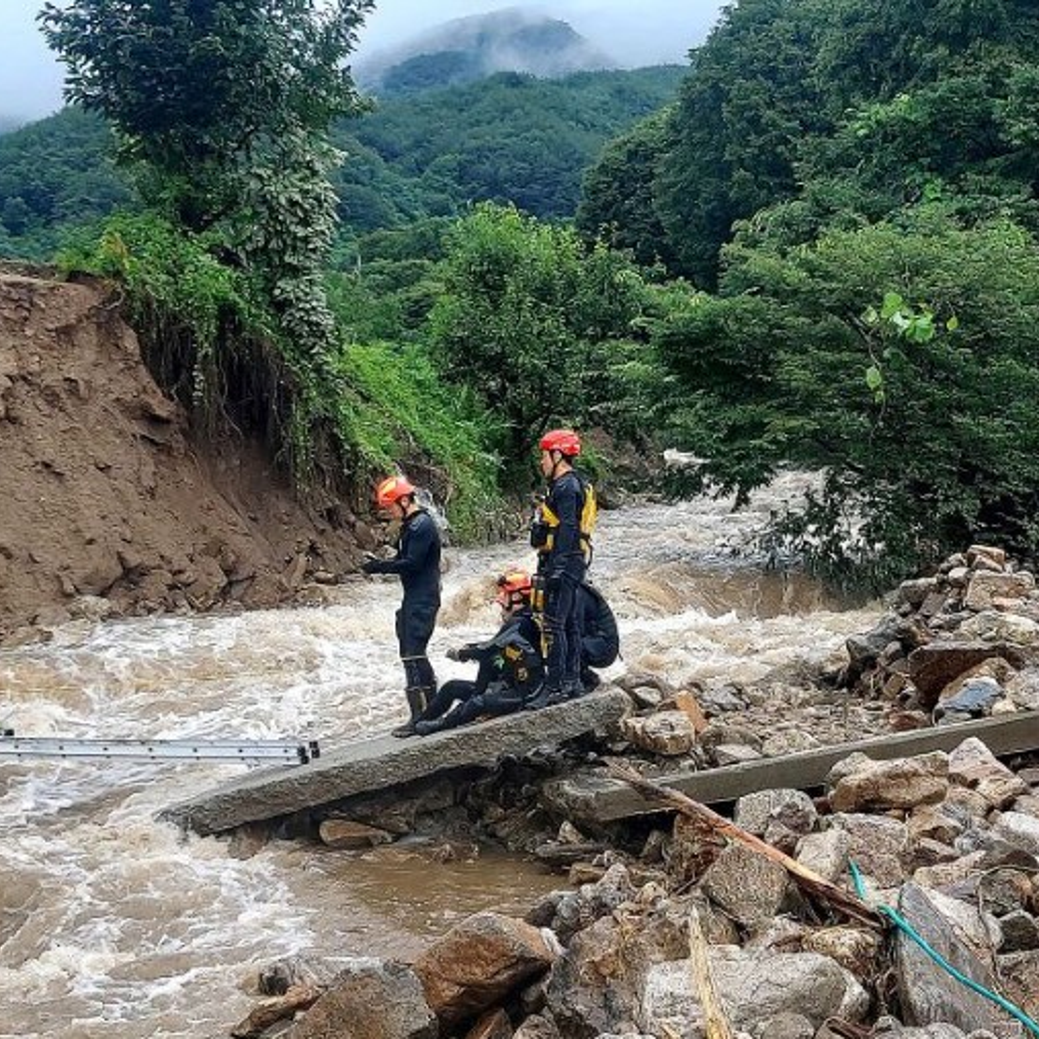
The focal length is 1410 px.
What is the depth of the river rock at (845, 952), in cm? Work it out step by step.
Endpoints: (804, 936), (873, 973)
Physical size ≈ 25.3 cm
Size in the image = √((873 - 804)² + (973 - 936)²) = 78 px
Depth = focal length · physical size / size in the image = 1410 · 25.3 / 78 = 457.3 cm
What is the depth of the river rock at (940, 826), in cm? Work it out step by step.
Endpoints: (908, 816), (966, 829)
Physical size ≈ 26.3 cm
Size in the image = √((966 - 908)² + (829 - 816)²) = 59 px
Depth = focal length · physical size / size in the image = 1410 · 26.3 / 59 = 628.5 cm
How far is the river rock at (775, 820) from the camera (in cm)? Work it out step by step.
Endpoints: (732, 817), (818, 817)
Physical size ≈ 39.6 cm
Size in the image = 818 - 732 = 86 px
Depth = focal length · physical size / size in the image = 1410 · 39.6 / 86 = 649.3 cm
